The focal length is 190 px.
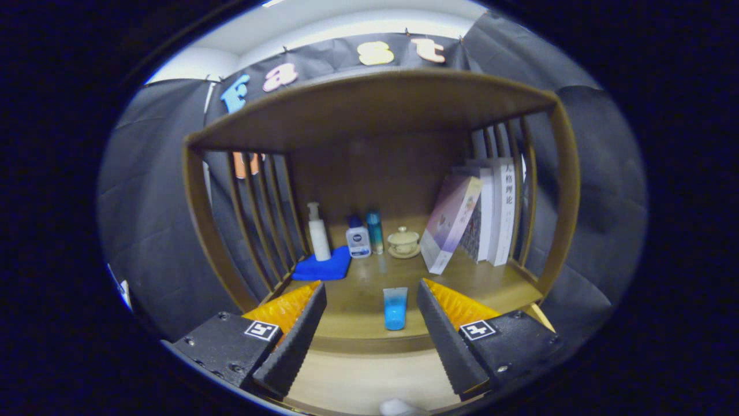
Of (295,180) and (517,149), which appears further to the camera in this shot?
(295,180)

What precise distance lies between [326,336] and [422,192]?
19.04 inches

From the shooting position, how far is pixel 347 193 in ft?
1.748

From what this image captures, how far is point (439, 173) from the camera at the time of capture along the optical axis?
514 mm

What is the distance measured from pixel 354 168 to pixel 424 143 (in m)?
0.217

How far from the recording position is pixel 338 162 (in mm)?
509

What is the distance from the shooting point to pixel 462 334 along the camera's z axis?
0.206ft

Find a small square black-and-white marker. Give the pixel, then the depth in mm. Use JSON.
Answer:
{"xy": [261, 330], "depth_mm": 58}

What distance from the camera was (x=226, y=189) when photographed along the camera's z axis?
829 millimetres

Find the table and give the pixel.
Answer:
(357,300)

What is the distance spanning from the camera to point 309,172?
0.516m

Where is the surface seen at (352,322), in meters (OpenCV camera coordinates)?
(-0.044, 0.254, 0.301)

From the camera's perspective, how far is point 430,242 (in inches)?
18.72

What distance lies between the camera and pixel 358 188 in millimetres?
529

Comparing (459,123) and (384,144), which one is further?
(384,144)

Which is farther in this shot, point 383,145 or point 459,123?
point 383,145

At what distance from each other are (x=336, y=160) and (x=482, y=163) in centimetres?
39.5

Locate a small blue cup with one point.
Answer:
(395, 309)

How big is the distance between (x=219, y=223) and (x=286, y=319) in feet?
4.000

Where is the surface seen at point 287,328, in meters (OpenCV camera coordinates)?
(-0.047, 0.073, 0.071)
